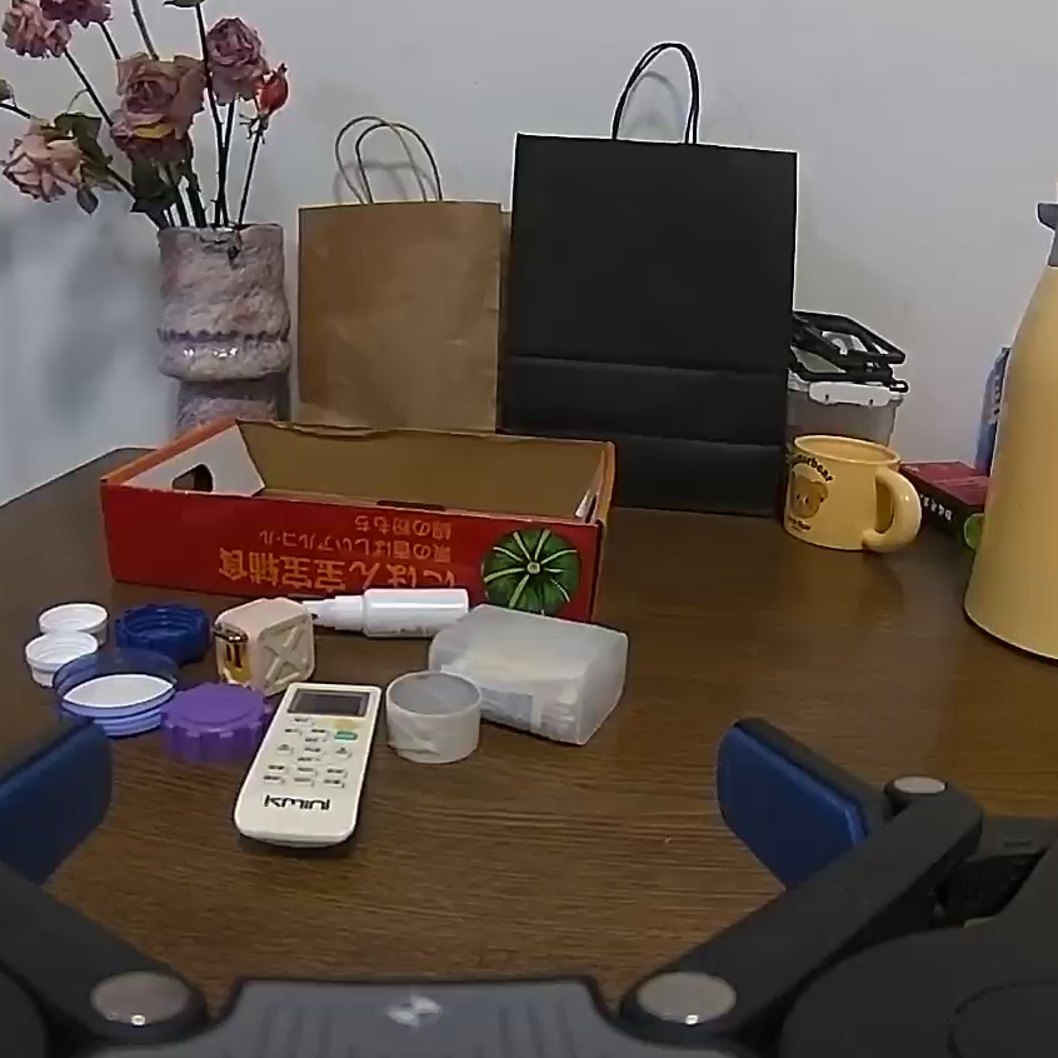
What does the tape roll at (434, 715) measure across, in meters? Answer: around 0.044 meters
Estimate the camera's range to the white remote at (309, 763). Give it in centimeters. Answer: around 37.6 centimeters
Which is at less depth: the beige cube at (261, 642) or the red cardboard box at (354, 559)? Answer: the beige cube
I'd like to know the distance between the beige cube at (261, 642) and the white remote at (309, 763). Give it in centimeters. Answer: around 10.2 centimeters
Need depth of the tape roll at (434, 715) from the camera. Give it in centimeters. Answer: around 41.2 centimeters
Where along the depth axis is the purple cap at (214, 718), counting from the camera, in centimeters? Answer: around 41.8 centimeters
